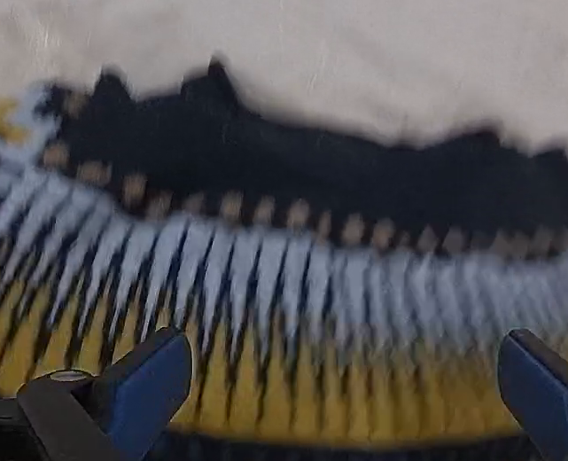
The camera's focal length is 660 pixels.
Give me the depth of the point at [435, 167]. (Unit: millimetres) Roughly 346 millimetres
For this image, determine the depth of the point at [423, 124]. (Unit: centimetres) Roughly 36.8 centimetres
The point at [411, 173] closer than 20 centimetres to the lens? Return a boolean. False
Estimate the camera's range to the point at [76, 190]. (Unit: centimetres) Roughly 25.0 centimetres
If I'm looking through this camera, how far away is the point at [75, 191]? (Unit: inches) Roughly 9.8 inches
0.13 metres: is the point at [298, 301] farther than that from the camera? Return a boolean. True
